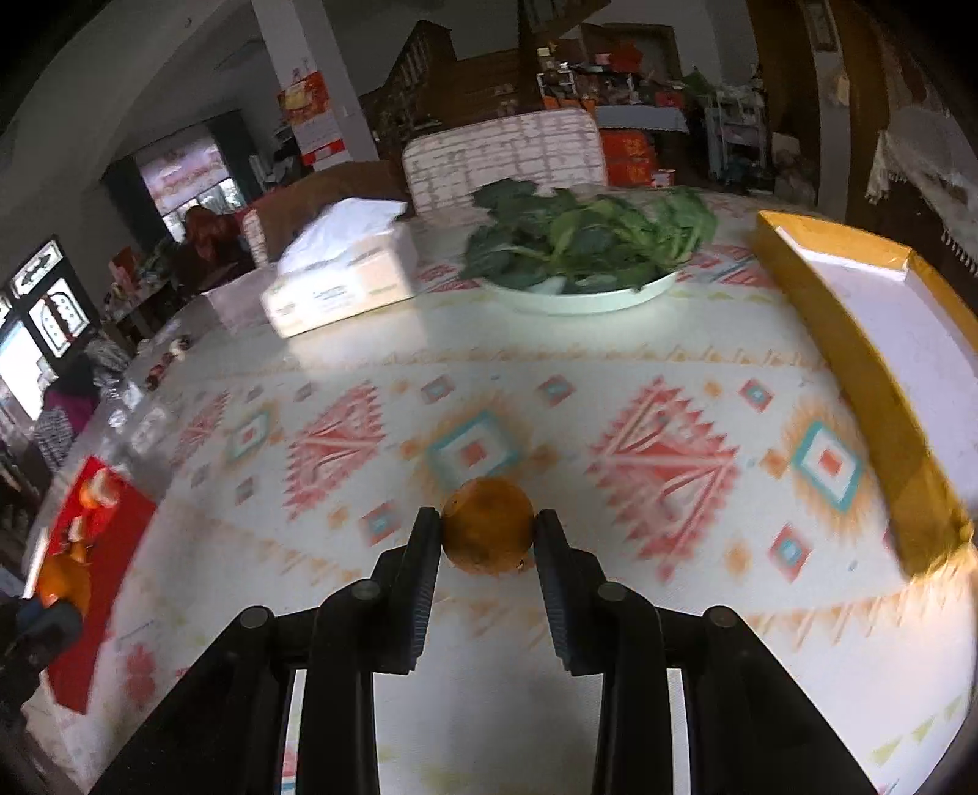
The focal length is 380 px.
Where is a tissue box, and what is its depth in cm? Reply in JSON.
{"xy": [375, 271], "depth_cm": 28.4}
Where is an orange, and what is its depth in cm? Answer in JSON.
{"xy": [487, 520], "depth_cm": 11.5}
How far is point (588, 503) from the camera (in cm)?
15.0
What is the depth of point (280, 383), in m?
0.280
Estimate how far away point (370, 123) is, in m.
2.018
